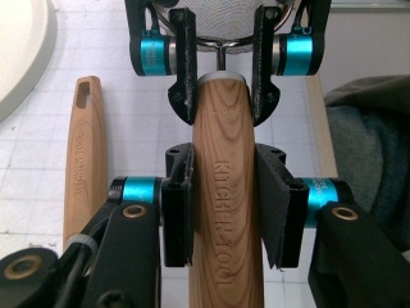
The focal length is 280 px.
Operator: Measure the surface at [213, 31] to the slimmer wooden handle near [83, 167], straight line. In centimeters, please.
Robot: 9.8 centimeters
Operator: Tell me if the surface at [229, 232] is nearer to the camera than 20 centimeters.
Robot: Yes
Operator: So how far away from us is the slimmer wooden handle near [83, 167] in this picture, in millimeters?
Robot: 150 millimeters
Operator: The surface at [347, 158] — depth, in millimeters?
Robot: 266 millimeters
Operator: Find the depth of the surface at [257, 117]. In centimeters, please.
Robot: 9.4 centimeters
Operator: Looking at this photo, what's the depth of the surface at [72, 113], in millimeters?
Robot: 169 millimeters
